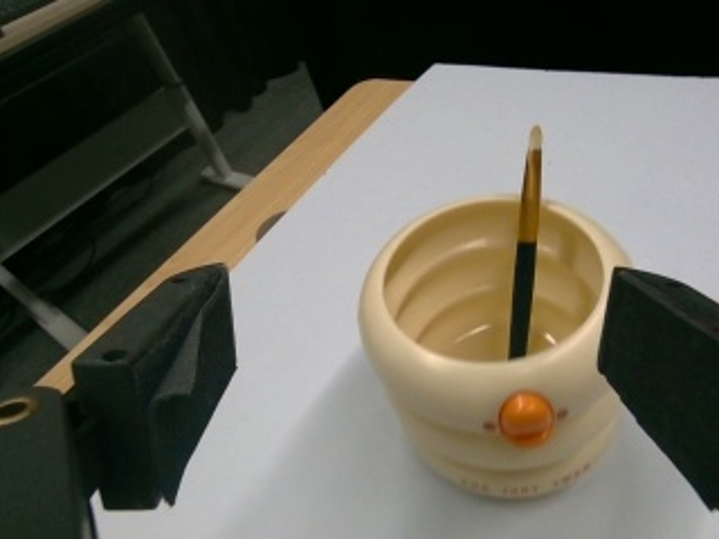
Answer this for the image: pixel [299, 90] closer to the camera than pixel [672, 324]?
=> No.
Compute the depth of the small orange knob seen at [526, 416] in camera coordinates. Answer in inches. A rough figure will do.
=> 6
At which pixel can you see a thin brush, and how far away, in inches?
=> [529, 236], 7 in
